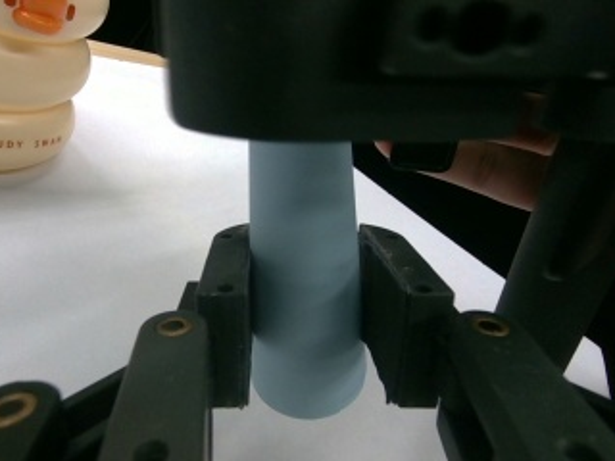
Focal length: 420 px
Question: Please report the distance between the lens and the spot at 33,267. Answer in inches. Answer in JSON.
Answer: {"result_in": 6.3}

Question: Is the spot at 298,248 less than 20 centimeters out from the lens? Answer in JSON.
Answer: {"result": true}

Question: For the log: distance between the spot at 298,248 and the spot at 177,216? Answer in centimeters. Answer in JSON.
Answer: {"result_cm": 17.4}

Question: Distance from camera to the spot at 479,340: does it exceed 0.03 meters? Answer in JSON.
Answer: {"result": true}

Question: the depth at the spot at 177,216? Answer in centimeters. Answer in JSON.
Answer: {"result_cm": 24.2}

